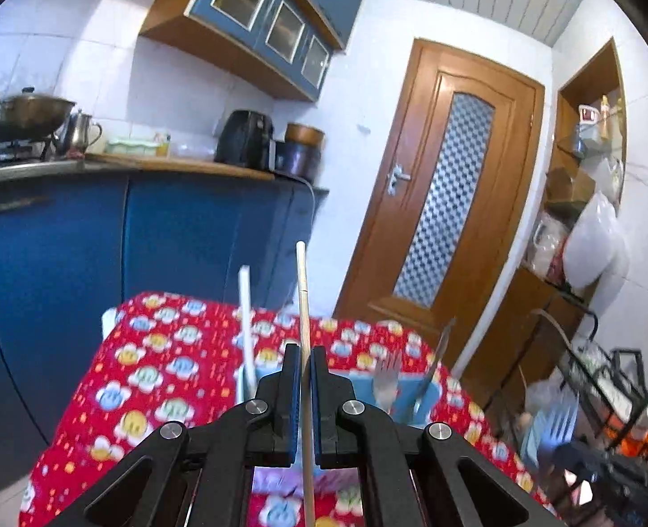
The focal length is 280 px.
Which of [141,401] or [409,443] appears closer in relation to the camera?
[409,443]

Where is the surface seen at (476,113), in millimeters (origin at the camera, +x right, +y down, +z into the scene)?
(875, -863, 1236)

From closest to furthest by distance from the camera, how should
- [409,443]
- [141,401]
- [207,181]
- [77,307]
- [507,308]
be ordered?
[409,443] → [141,401] → [77,307] → [207,181] → [507,308]

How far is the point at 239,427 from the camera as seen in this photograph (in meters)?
0.07

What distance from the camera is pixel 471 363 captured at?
1.38 m

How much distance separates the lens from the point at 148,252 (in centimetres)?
62.4

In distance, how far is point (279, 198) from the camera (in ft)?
3.89

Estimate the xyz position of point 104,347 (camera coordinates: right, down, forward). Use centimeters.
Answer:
(-28.2, 10.4, 26.0)

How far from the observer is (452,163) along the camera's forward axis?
1350mm

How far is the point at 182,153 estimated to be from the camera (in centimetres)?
92.9

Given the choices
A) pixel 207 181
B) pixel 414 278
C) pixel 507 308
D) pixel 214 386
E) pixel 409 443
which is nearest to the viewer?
pixel 409 443

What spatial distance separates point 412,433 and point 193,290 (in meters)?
0.92

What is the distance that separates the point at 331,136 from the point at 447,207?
0.80m

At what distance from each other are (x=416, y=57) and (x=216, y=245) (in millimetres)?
1546

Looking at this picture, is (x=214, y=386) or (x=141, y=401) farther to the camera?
(x=214, y=386)

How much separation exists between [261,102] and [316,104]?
0.34 m

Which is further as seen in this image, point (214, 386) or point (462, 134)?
point (462, 134)

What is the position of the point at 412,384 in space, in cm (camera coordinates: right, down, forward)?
(8.9, 11.8, 24.5)

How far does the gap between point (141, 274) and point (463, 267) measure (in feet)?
4.98

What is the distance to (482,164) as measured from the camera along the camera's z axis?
1295 millimetres

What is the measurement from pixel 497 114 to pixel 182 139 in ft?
5.53

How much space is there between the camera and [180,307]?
41.2 cm

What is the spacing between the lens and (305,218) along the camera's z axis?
152.4cm
